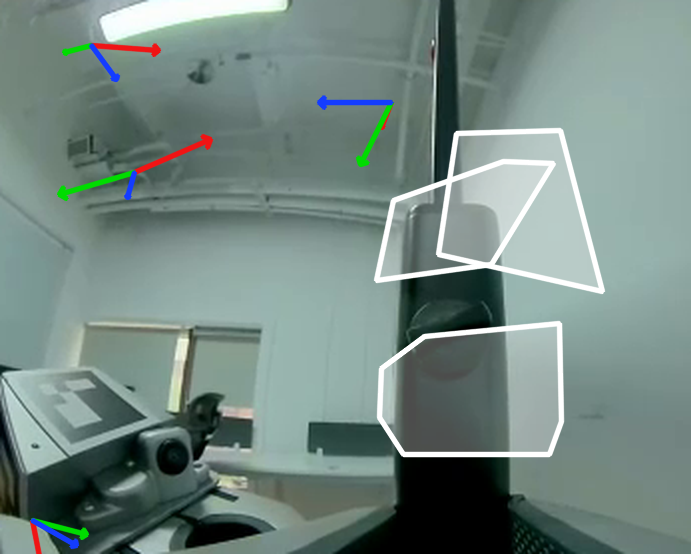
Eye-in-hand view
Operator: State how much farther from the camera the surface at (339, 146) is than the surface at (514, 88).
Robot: Taking the surface at (514, 88) as the reference, the surface at (339, 146) is farther away by 4.7 feet.
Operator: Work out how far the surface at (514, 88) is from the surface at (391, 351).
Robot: The surface at (514, 88) and the surface at (391, 351) are 6.4 feet apart.
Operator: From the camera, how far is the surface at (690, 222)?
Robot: The surface at (690, 222) sits 1.1 feet from the camera.
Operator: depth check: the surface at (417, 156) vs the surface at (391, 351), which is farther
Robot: Of the pair the surface at (417, 156) and the surface at (391, 351), the one farther out is the surface at (417, 156).
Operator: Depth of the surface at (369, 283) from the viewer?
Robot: The camera is separated from the surface at (369, 283) by 8.3 feet.
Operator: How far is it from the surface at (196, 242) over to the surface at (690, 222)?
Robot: The segment joining the surface at (196, 242) and the surface at (690, 222) has a length of 10.6 feet.
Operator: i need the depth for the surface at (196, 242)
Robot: From the lens, the surface at (196, 242) is about 9.4 feet away.
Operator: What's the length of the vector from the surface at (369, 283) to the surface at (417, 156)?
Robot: The straight-line distance between the surface at (369, 283) and the surface at (417, 156) is 3.9 feet.
